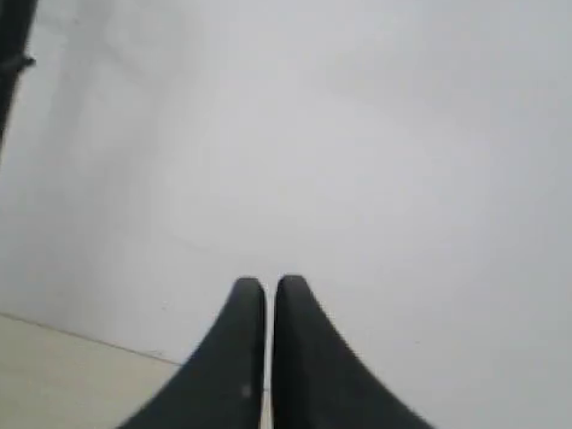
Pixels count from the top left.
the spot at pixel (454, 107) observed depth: 46.0 centimetres
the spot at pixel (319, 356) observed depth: 8.7 centimetres
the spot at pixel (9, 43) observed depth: 33.0 centimetres
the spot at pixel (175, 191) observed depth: 50.8 centimetres
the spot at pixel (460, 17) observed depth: 41.8 centimetres
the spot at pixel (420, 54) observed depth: 43.5 centimetres
